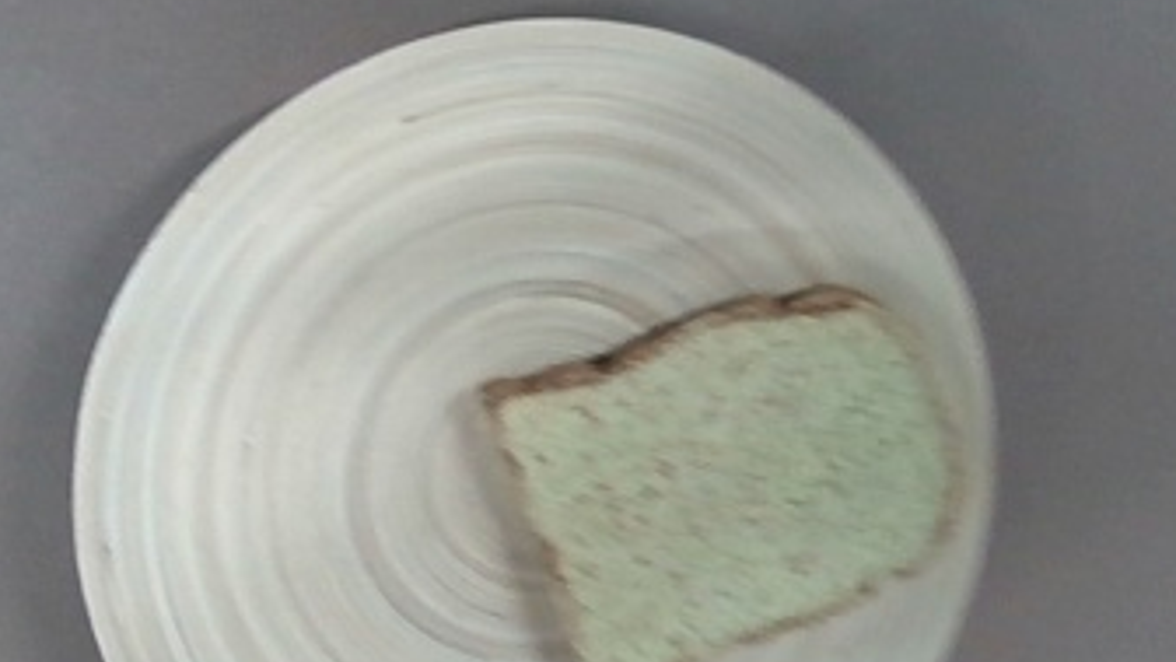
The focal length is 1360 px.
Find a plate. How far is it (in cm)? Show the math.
Location: (498, 197)
Edge pixels: (75, 478), (992, 478)
Apparent span = 992 − 75 = 917 px
True span ≈ 30.4 cm
Distance from the camera = focal length × true span ÷ apparent span = 1360 × 30.4 ÷ 917 = 45.1 cm
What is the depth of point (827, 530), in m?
0.456
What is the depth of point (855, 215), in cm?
45.3
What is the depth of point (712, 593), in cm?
45.8
